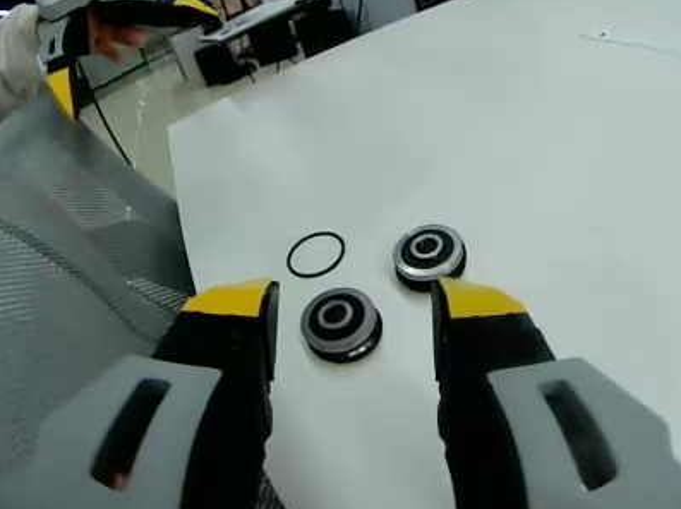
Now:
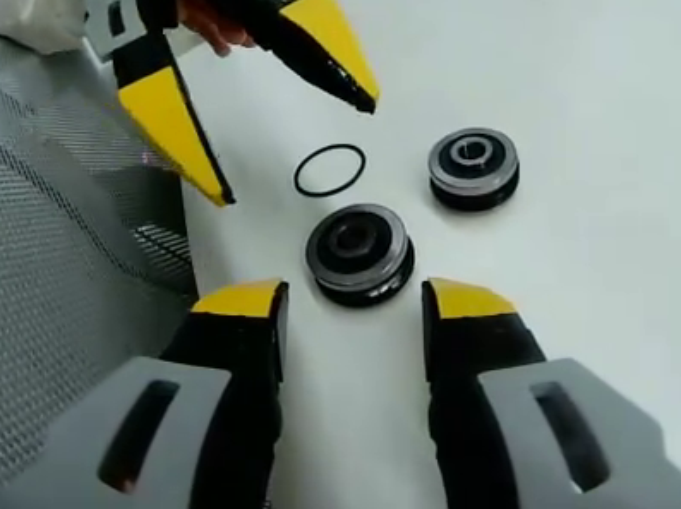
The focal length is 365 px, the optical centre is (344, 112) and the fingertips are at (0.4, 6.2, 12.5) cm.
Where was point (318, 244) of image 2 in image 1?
[309, 319]
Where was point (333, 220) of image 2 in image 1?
[320, 301]
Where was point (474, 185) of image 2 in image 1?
[428, 273]
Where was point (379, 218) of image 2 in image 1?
[355, 299]
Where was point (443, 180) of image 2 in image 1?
[404, 270]
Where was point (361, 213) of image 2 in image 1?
[341, 295]
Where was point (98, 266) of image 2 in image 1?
[116, 328]
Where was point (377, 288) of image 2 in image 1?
[355, 349]
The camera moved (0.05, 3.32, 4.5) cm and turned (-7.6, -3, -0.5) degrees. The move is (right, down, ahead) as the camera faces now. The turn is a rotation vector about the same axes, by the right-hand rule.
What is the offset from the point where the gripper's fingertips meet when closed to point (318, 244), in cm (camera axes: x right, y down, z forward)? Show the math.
In image 1: (309, 319)
Lens distortion: too large to triangulate
Depth ≈ 14.1 cm
Right of the camera ≈ -1.1 cm
Down from the camera ≈ 5.3 cm
From the fingertips = (right, down, depth) − fingertips = (-1.1, 5.3, 14.1) − (0.4, 6.2, 12.5) = (-1.5, -0.9, 1.6) cm
If I closed now, would that point be between the fingertips? no
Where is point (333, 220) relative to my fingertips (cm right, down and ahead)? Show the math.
In image 1: (320, 301)
Lens distortion: too large to triangulate
Depth ≈ 14.9 cm
Right of the camera = (x − centre x) × depth ÷ focal length = (333 − 344) × 14.9 ÷ 365 = -0.4 cm
Down from the camera = (y − centre y) × depth ÷ focal length = (220 − 112) × 14.9 ÷ 365 = 4.4 cm
From the fingertips = (right, down, depth) − fingertips = (-0.4, 4.4, 14.9) − (0.4, 6.2, 12.5) = (-0.8, -1.8, 2.4) cm
If I closed now, would that point be between the fingertips? no
